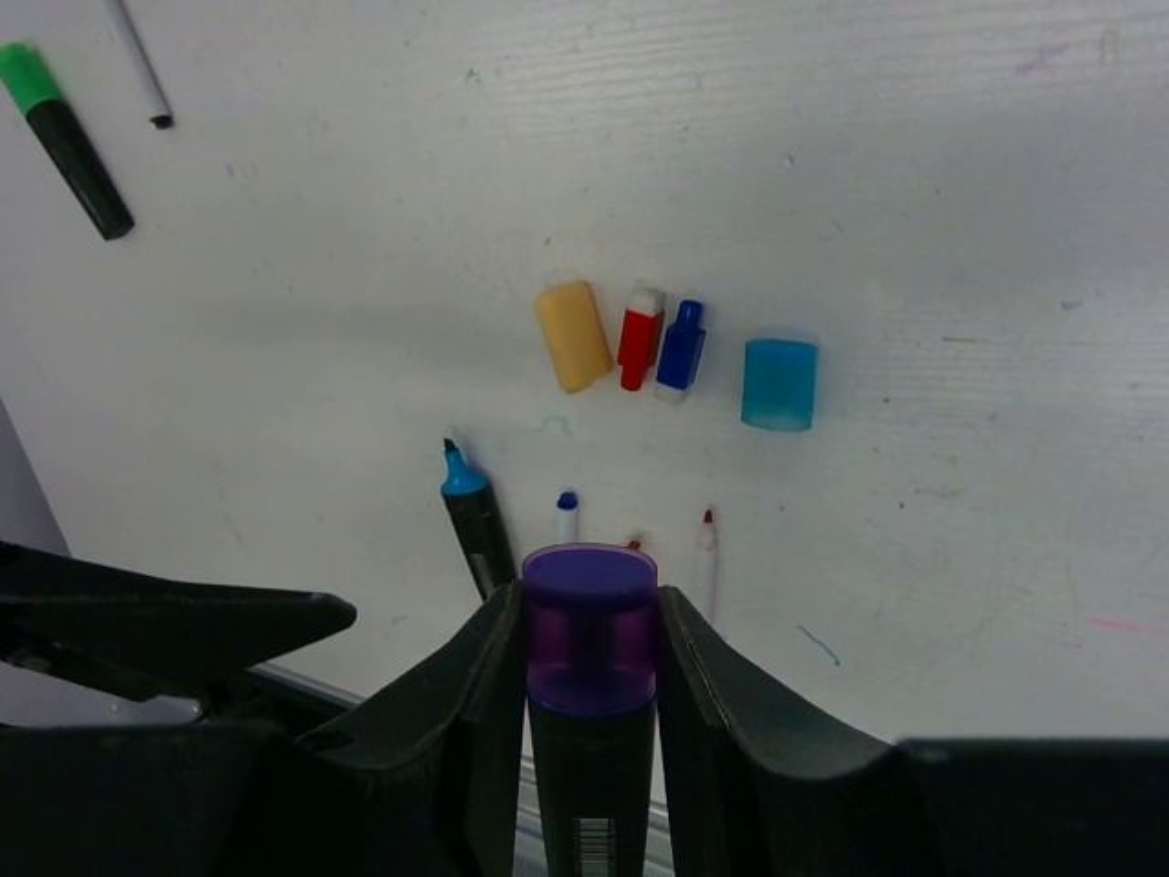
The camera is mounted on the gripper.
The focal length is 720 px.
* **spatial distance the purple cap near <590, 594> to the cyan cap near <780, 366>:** 15.6cm
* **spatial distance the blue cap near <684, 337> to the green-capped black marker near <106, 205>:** 35.1cm
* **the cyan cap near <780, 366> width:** 2.5cm
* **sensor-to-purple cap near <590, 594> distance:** 13.0cm
